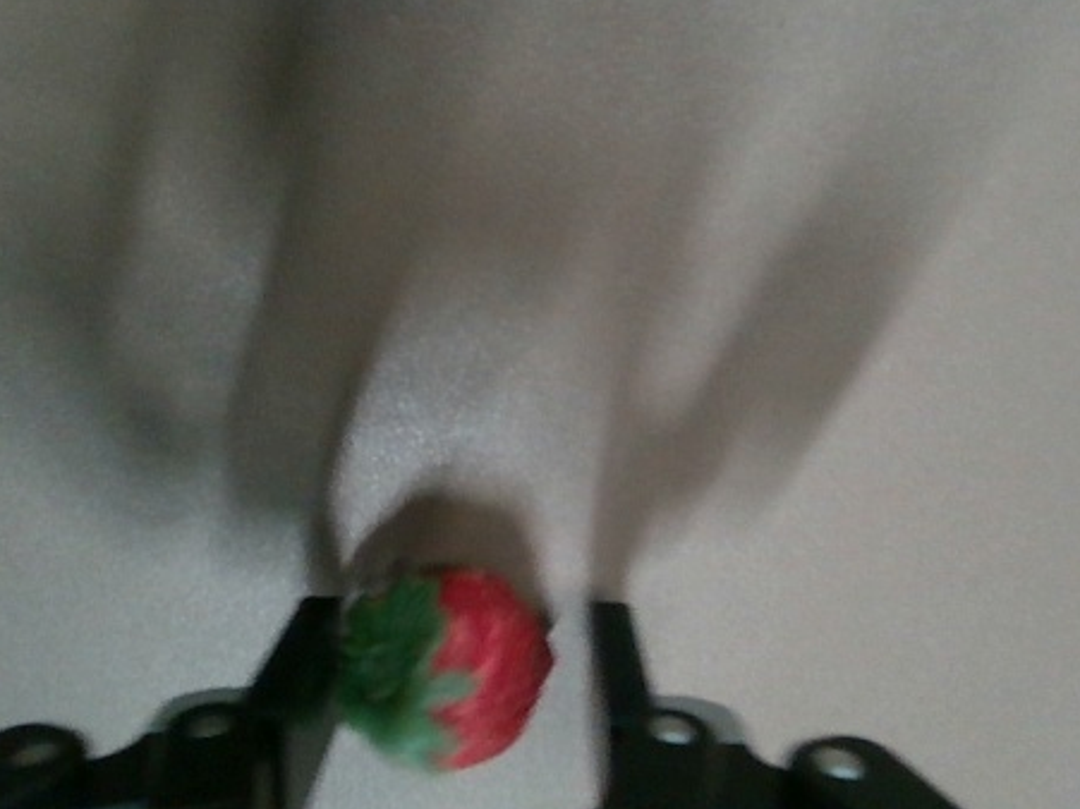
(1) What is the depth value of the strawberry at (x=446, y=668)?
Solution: Roughly 137mm from the viewpoint.
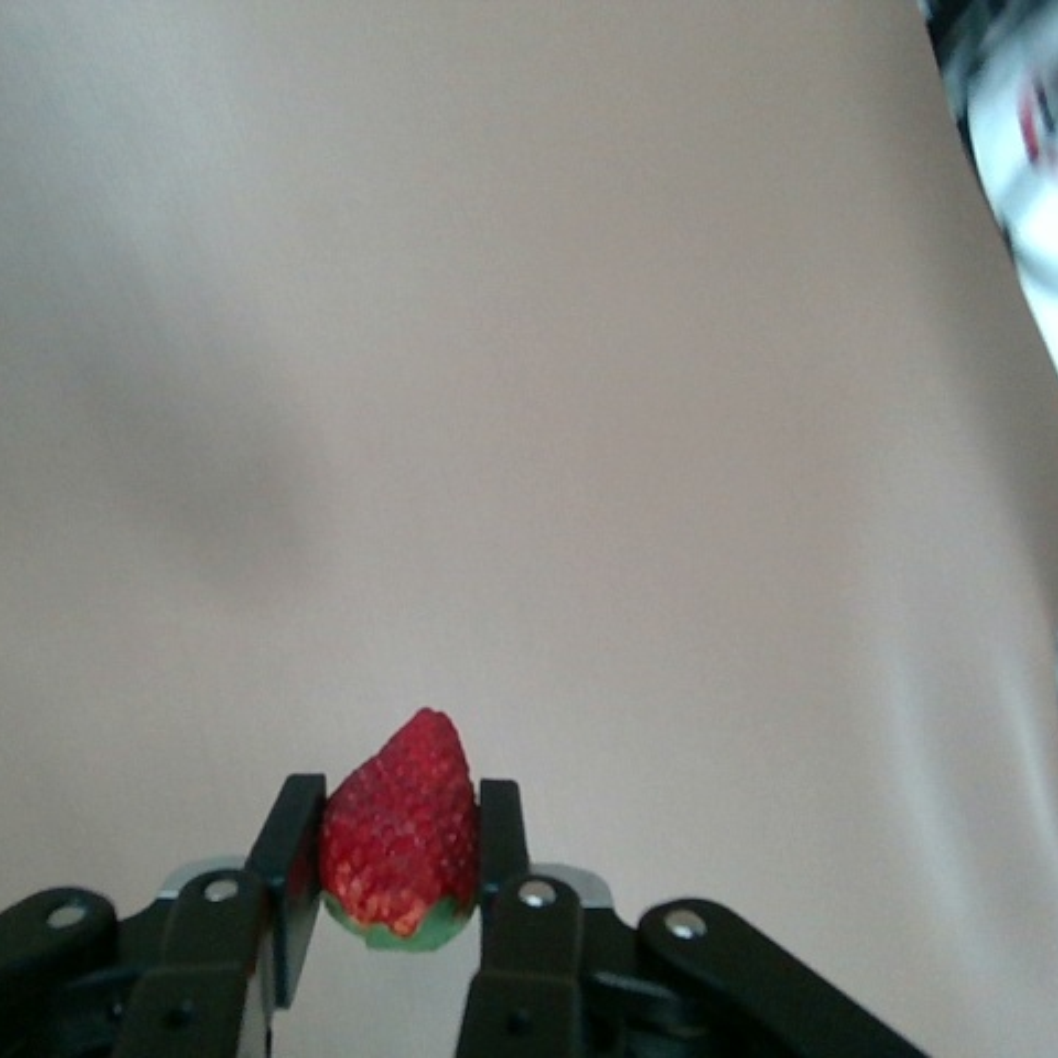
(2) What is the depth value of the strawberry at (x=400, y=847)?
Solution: Roughly 134mm from the viewpoint.
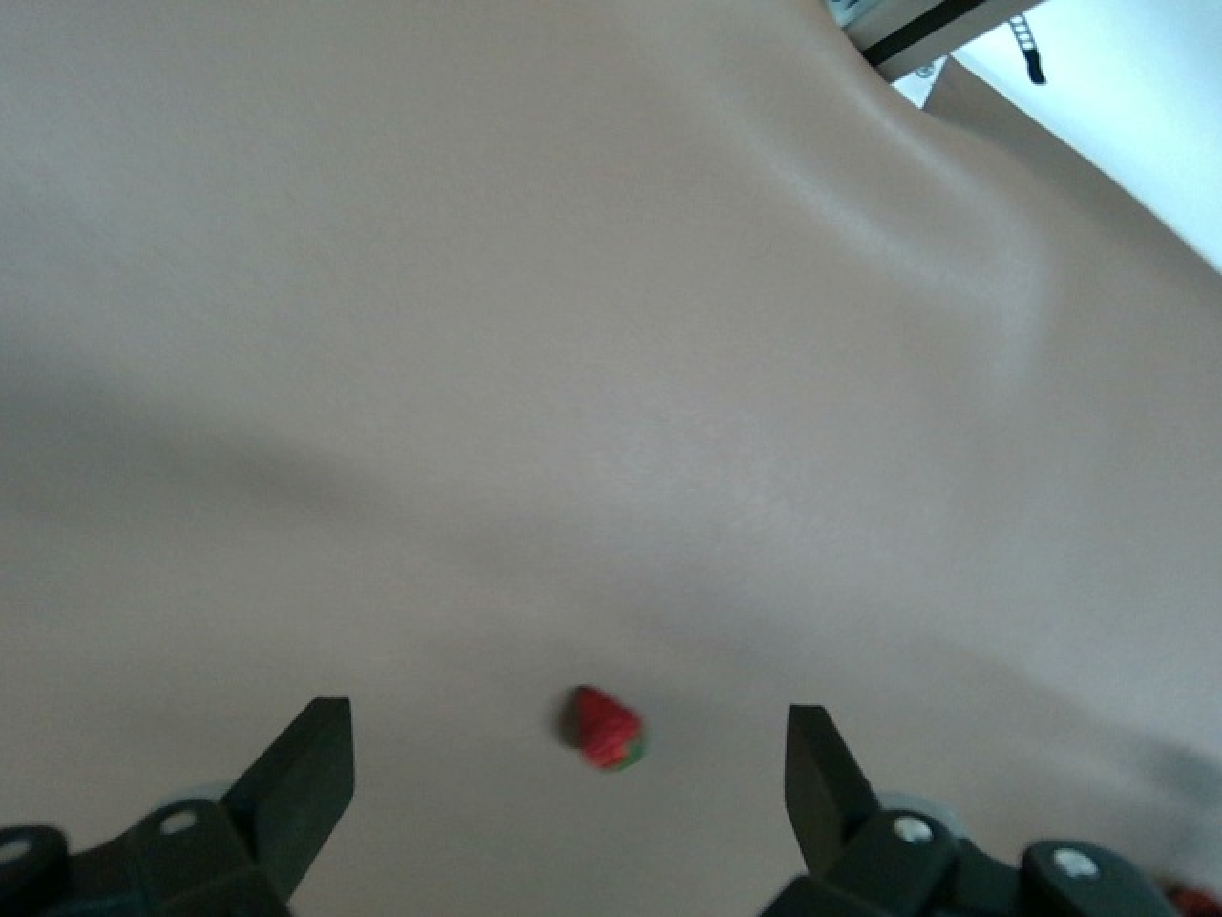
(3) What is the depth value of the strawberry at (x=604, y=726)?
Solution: Roughly 339mm from the viewpoint.
